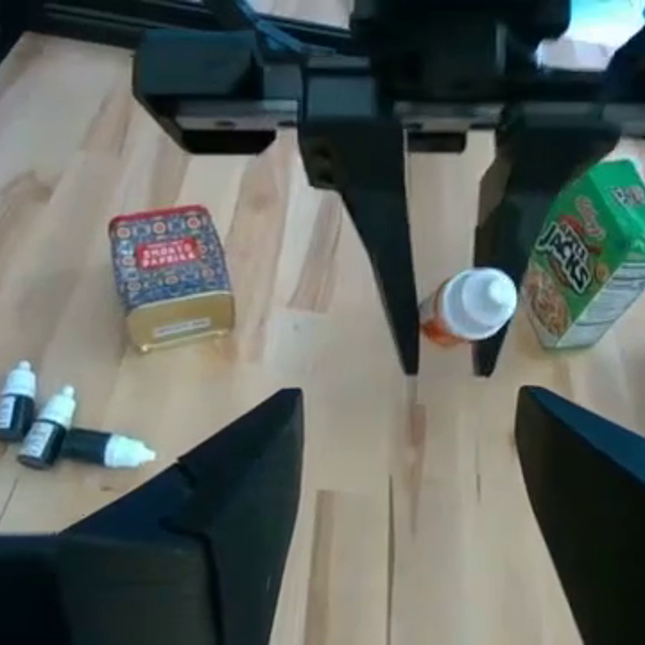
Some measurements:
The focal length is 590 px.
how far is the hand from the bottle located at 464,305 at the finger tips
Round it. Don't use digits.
four centimetres
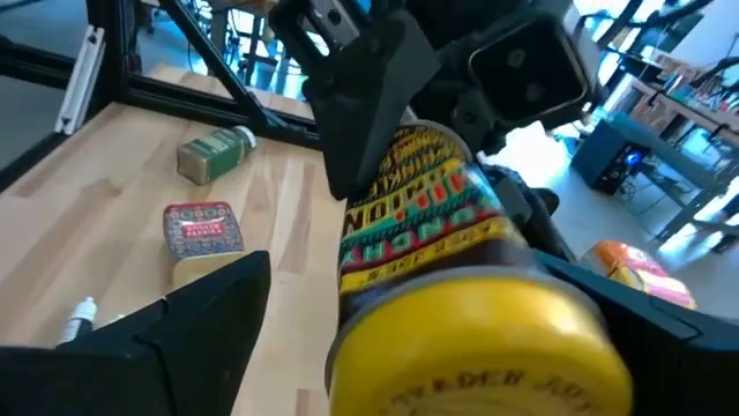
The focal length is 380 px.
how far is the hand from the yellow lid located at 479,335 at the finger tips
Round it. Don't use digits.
six centimetres
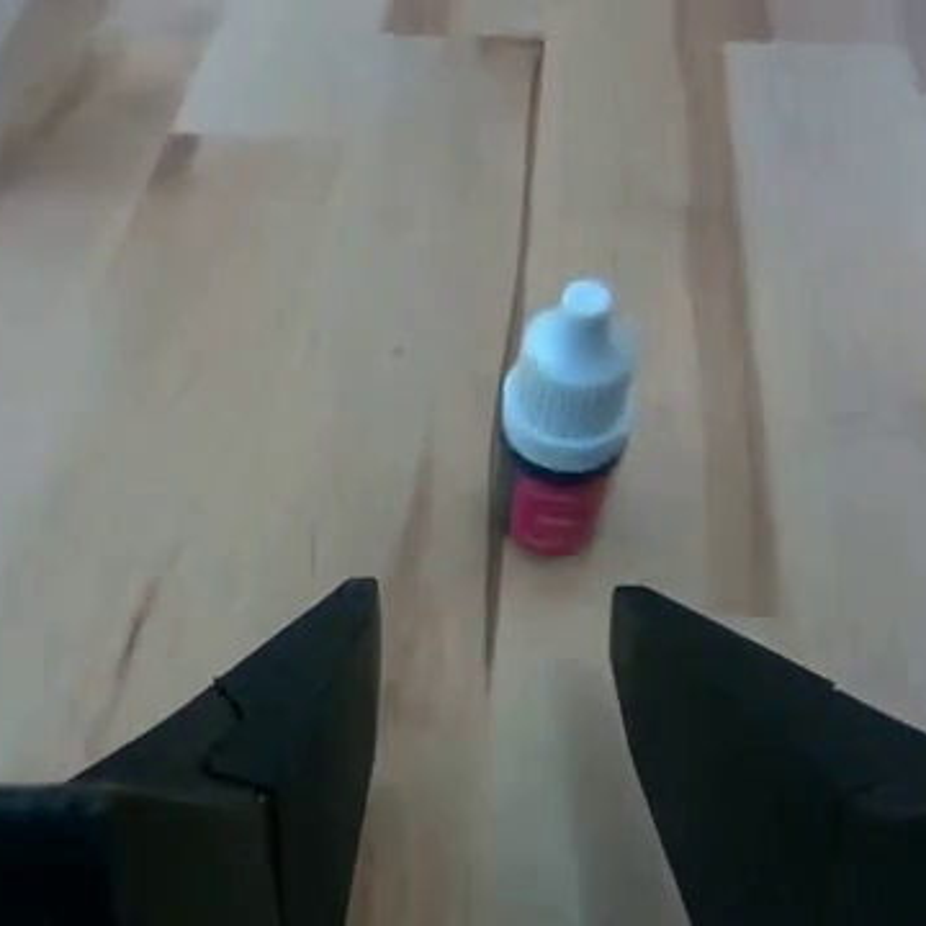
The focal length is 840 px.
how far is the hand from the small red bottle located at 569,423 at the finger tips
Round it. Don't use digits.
three centimetres
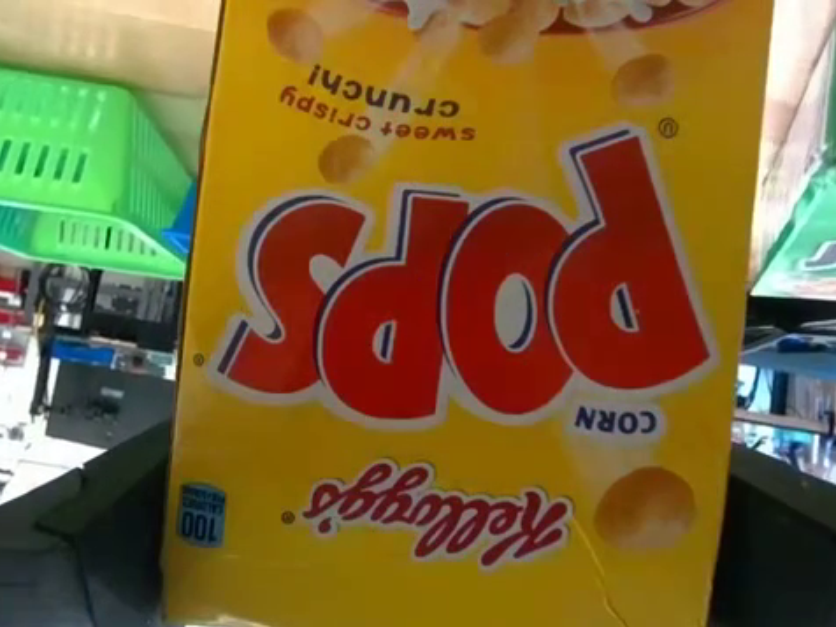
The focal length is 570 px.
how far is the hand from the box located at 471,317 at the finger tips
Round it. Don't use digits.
five centimetres
